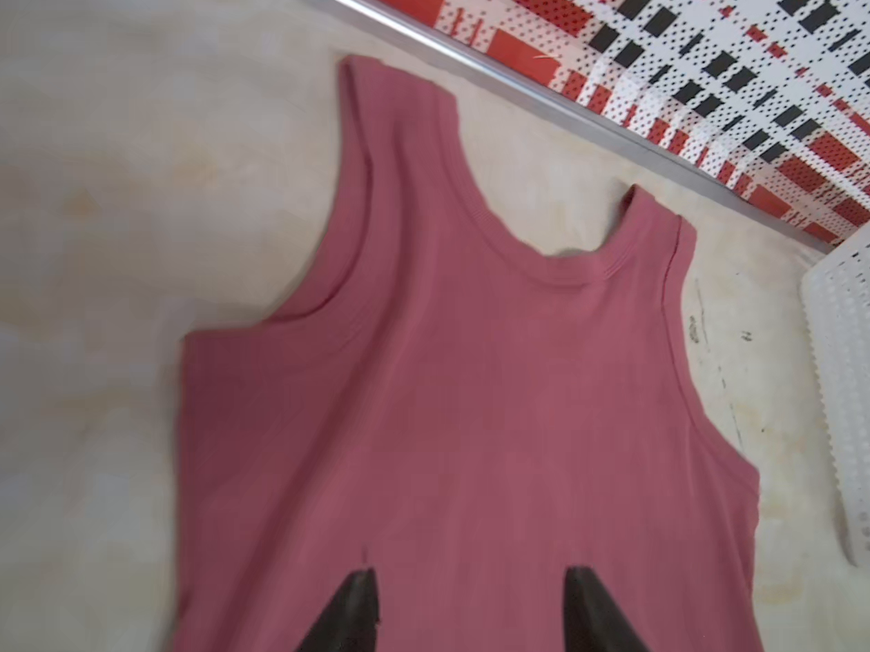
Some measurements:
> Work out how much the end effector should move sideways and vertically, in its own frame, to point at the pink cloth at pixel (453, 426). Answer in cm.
left by 1 cm, down by 6 cm
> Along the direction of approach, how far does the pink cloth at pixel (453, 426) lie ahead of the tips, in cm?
roughly 14 cm
